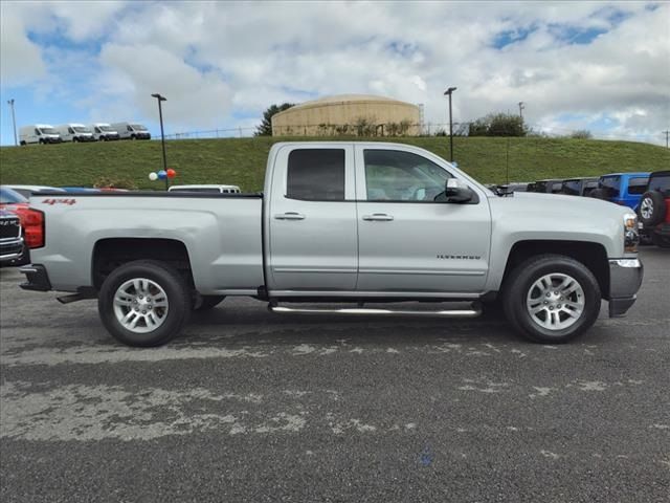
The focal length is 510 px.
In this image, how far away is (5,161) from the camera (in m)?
43.1

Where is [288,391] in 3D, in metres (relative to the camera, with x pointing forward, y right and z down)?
(3.83, -0.35, 1.06)

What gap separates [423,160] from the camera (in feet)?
16.1

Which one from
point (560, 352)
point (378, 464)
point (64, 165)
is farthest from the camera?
point (64, 165)

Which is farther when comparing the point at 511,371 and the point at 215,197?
the point at 215,197

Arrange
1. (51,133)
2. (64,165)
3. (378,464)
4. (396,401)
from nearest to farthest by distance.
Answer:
(378,464) < (396,401) < (64,165) < (51,133)

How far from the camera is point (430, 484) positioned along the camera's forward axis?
102 inches

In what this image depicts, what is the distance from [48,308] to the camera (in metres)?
6.94

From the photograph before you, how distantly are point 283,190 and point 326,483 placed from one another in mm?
2896

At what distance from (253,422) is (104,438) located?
0.93 meters

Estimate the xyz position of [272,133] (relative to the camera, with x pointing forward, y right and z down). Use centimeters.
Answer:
(7638, -940, -1778)

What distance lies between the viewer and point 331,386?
12.8 ft

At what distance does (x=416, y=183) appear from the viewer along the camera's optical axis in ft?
16.1

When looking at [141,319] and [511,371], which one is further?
[141,319]

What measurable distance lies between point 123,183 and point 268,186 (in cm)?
3557

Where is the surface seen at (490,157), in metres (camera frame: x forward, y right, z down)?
(44.53, 13.68, -8.25)

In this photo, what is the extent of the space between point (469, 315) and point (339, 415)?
75.4 inches

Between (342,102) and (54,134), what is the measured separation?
35.6 meters

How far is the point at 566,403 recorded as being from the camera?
3.51 meters

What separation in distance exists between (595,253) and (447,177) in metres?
1.61

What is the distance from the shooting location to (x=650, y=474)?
8.70 ft

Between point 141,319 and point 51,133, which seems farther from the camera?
point 51,133

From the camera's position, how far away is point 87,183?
3803cm
